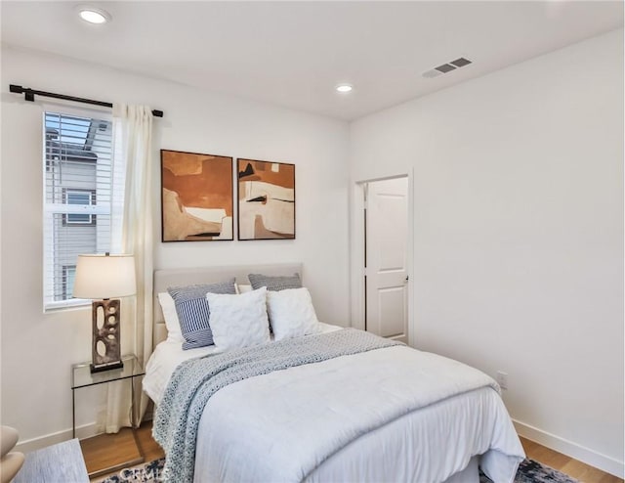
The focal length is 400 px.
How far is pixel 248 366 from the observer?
2229 millimetres

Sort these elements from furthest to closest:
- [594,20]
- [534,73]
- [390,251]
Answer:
[390,251] > [534,73] > [594,20]

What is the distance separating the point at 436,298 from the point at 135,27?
298 cm

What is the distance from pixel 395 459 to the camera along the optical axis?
1685 millimetres

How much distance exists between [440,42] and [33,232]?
2.94 metres

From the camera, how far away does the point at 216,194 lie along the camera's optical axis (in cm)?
340

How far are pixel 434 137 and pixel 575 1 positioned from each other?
1.45 m

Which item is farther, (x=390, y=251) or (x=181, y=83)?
(x=390, y=251)

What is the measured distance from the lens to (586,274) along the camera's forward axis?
99.1 inches

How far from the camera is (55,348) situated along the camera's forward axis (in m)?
2.73

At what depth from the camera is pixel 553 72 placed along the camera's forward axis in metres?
2.66

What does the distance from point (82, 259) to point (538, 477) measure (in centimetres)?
310

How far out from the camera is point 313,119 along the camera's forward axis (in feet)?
13.2

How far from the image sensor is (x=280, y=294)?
309cm

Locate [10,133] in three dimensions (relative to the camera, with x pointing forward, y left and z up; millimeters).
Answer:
(2562, 1955, 698)

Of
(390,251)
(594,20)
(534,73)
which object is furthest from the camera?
(390,251)

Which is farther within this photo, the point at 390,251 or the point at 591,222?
the point at 390,251

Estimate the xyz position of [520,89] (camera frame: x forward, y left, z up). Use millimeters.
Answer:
(2840, -1488, 1089)

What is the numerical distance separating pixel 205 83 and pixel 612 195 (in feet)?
9.78

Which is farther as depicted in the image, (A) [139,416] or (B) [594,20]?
(A) [139,416]

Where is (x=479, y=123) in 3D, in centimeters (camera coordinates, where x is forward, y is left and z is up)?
(310, -130, 92)

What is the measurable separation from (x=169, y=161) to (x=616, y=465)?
144 inches

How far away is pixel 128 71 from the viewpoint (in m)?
3.00
